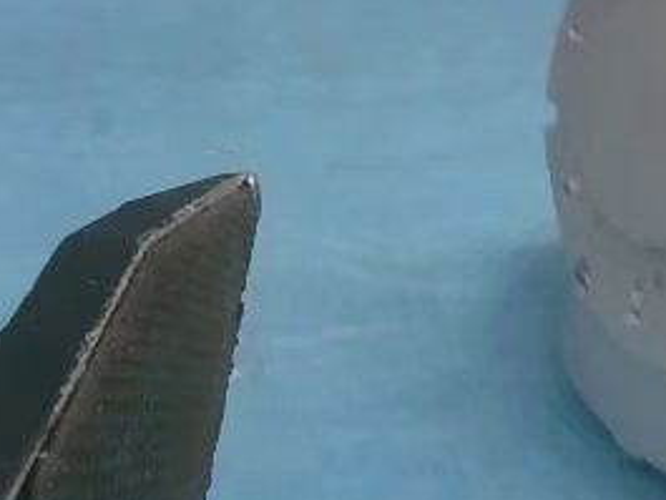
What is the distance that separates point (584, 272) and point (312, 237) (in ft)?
0.281

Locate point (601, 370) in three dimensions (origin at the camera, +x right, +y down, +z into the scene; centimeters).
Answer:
(5.3, 2.4, 19.4)

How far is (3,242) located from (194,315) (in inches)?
7.27

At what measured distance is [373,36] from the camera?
35.1cm

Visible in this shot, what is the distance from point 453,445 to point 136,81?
0.593 feet

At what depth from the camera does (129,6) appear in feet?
1.228

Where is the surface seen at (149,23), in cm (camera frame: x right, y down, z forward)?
(-6.5, -8.2, 36.3)

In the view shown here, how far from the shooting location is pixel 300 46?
34.6 centimetres

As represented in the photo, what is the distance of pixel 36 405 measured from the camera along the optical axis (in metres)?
0.069

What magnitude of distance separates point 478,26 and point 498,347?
0.562 feet

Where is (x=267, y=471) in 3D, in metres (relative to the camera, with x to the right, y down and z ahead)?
(-0.011, 0.042, 0.199)

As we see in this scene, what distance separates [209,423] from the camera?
0.096 meters

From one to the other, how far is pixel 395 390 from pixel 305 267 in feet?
0.157

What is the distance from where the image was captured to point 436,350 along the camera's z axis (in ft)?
0.730

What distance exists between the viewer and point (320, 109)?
31.0 cm

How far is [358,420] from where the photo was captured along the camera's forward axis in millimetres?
208

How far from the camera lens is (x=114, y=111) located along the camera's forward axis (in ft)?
1.027
